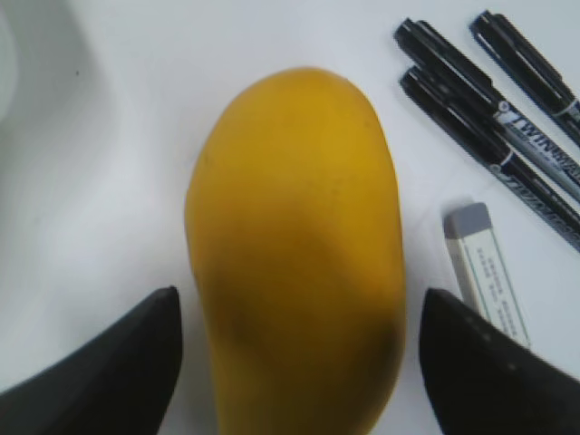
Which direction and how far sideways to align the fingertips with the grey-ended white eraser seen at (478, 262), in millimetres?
65mm right
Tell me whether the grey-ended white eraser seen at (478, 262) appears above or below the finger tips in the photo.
above
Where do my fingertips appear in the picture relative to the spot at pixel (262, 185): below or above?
below
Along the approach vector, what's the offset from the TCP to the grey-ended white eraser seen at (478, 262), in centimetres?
about 4.4cm
